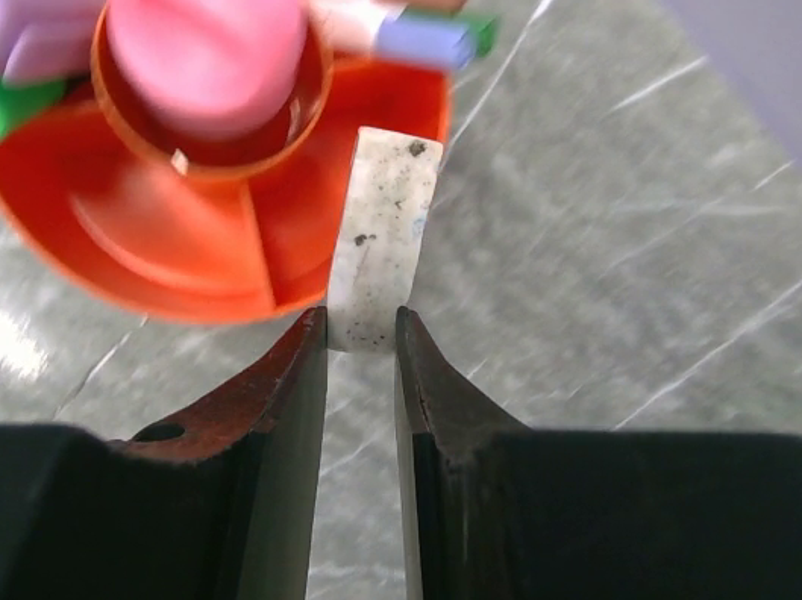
will need to grip the blue cap at pixel x=441, y=46, how wide is it
Answer:
0.014 meters or so.
Is the blue cap at pixel x=441, y=46 nearer the camera than the orange organiser at pixel x=216, y=232, or is it the reverse?
Answer:
That would be the blue cap.
How far apart are the marker at pixel x=11, y=31 and the blue cap at pixel x=441, y=46 in real space, point to point?
Answer:
Close to 0.110 meters.
